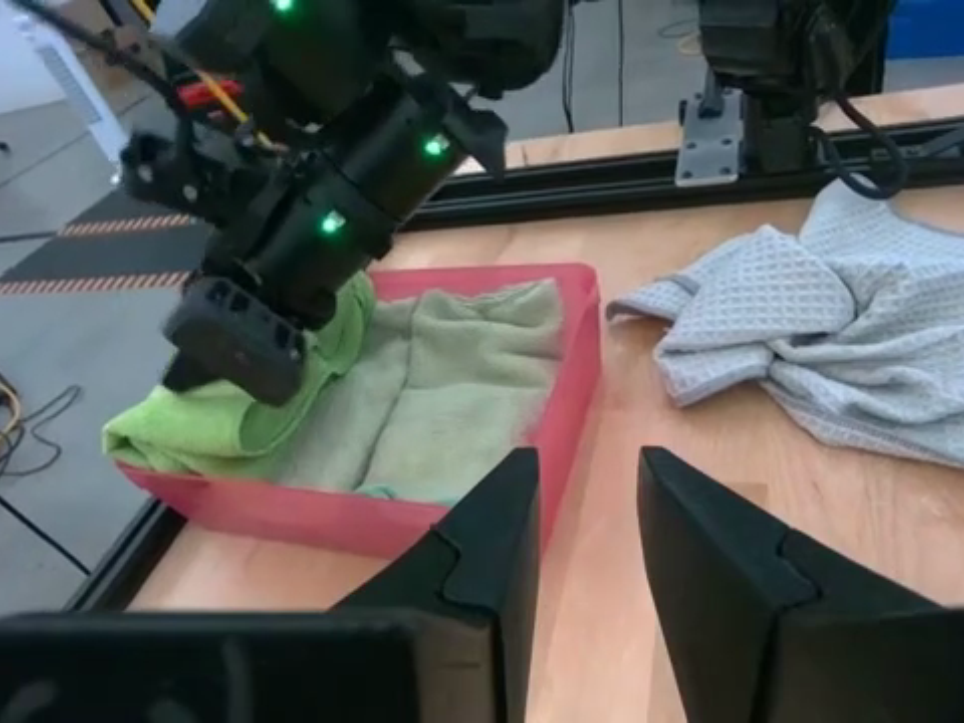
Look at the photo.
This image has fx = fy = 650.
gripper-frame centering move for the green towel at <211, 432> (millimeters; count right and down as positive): -189, 103
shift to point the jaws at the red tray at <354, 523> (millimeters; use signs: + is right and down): -101, 133
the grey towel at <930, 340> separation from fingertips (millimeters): 305
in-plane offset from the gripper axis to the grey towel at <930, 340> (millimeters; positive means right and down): 198, 47
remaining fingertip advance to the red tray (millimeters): 188
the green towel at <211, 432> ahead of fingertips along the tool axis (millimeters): 230
